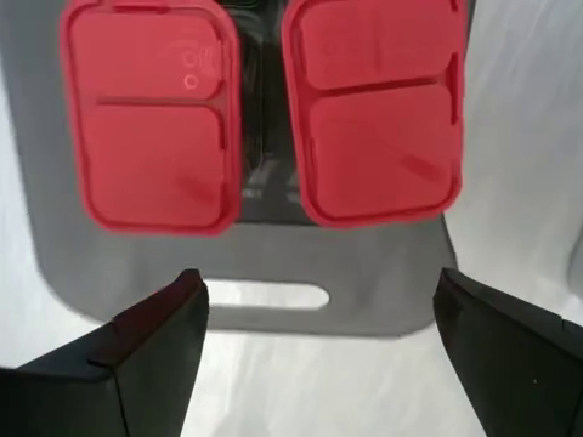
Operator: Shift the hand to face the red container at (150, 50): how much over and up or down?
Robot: 43mm to the left; 62mm up
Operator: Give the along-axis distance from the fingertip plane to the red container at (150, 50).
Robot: about 6mm
